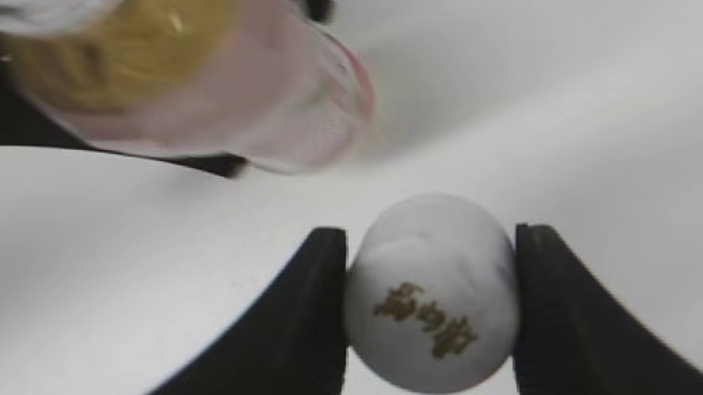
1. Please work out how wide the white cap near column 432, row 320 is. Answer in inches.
1.0 inches
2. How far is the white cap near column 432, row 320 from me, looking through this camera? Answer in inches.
4.1 inches
